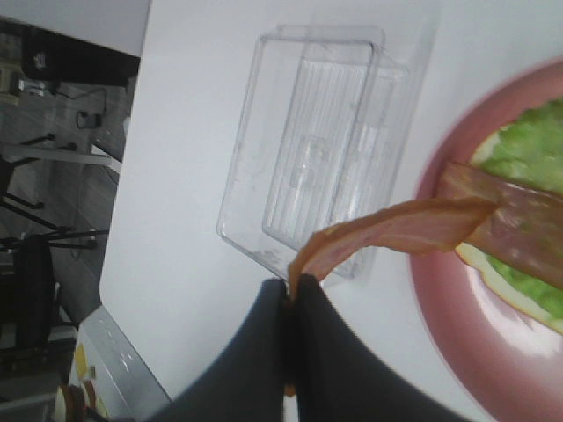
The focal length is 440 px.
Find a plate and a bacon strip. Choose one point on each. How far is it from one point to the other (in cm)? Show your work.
Plate: at (505, 356), depth ≈ 26.5 cm
Bacon strip: at (521, 233), depth ≈ 23.8 cm
Difference in the image plane ≈ 7.6 cm
Depth difference = 26.5 − 23.8 = 2.7 cm
Total distance = √(difference in the image plane² + depth difference²) = √(7.6² + 2.7²) = 8.1 cm
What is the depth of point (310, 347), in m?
0.084
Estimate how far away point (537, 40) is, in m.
0.274
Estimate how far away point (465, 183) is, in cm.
26.5
